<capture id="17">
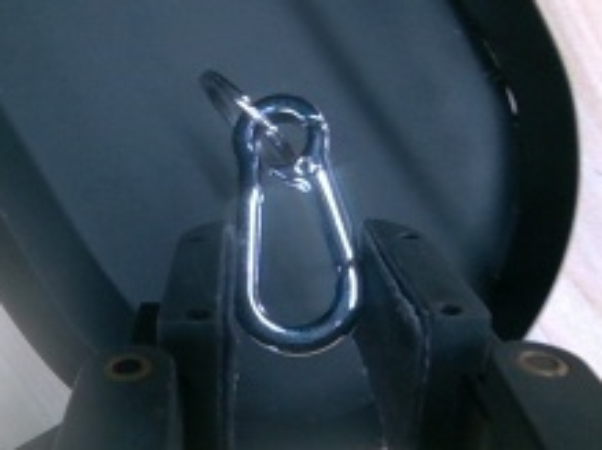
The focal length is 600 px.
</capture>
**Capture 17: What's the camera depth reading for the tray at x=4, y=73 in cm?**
16.9

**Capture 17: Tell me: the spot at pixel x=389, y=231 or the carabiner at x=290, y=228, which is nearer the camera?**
spot at pixel x=389, y=231

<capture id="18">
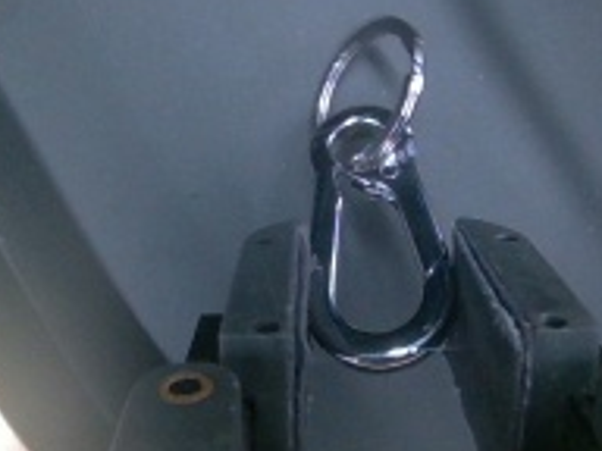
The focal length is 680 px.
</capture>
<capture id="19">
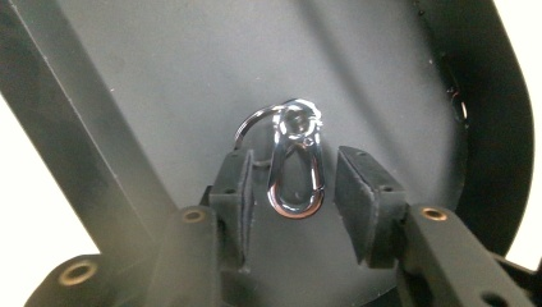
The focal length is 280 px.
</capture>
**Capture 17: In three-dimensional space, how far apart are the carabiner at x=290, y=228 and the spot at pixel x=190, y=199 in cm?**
3.2

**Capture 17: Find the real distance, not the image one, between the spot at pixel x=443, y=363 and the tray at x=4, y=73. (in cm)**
15.3

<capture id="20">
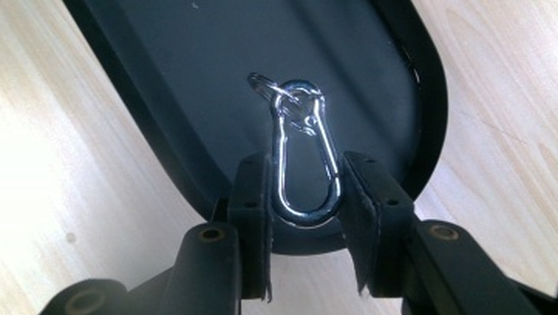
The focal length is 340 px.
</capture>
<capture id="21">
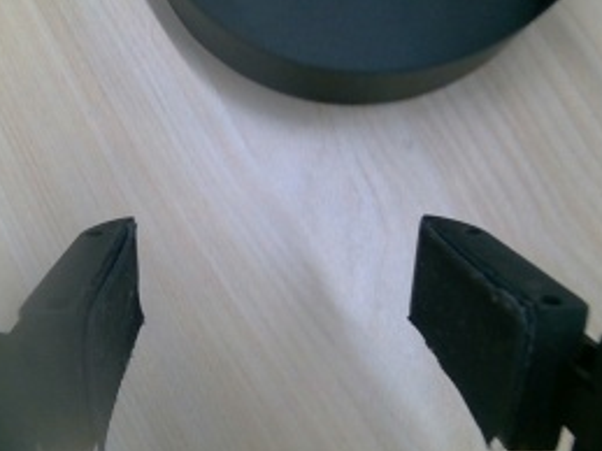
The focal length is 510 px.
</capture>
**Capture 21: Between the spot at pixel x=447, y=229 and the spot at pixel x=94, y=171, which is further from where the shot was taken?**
spot at pixel x=94, y=171

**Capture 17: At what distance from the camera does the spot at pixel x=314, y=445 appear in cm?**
16.8

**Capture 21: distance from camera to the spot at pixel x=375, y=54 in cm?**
18.1

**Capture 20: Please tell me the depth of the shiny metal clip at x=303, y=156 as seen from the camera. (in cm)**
20.3

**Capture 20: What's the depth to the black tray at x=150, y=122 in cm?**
20.2

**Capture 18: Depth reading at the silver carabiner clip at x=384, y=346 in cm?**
10.2

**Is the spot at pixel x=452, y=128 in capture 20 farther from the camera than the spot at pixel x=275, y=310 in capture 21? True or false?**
True.

